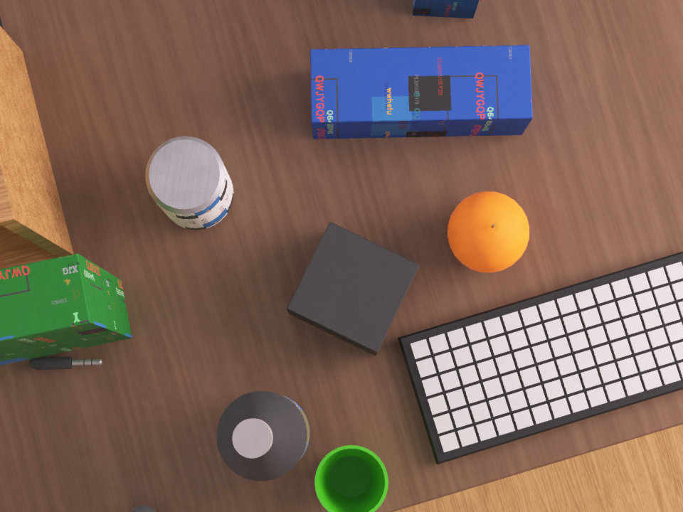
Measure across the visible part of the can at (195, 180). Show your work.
Real size ≈ 7.3 cm
Opposite edges: (154, 201), (224, 166)
Apparent size = √((224 − 154)² + (201 − 166)²) = 78 px
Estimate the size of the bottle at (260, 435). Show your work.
Real size ≈ 7.8 cm
Opposite edges: (229, 467), (295, 401)
Apparent size = √((295 − 229)² + (467 − 401)²) = 93 px
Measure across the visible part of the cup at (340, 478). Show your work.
Real size ≈ 6.5 cm
Opposite edges: (315, 478), (387, 478)
Apparent size = 387 − 315 = 72 px
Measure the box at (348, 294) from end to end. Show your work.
Real size ≈ 9.7 cm
Opposite edges: (330, 334), (374, 243)
Apparent size = √((374 − 330)² + (334 − 243)²) = 101 px
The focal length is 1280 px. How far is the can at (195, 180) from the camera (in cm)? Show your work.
Depth = focal length × real size / apparent size = 1280 × 7.3 / 78 = 119.8 cm
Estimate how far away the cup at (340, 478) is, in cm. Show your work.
Depth = focal length × real size / apparent size = 1280 × 6.5 / 72 = 115.6 cm
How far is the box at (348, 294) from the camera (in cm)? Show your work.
Depth = focal length × real size / apparent size = 1280 × 9.7 / 101 = 122.9 cm
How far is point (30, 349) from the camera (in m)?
1.188
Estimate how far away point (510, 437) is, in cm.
126.0
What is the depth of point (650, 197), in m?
1.303
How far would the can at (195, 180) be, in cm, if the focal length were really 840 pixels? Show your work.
Depth = focal length × real size / apparent size = 840 × 7.3 / 78 = 78.6 cm
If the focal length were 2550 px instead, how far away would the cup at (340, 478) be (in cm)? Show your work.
Depth = focal length × real size / apparent size = 2550 × 6.5 / 72 = 230.2 cm
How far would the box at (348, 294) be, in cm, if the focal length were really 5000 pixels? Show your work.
Depth = focal length × real size / apparent size = 5000 × 9.7 / 101 = 480.2 cm
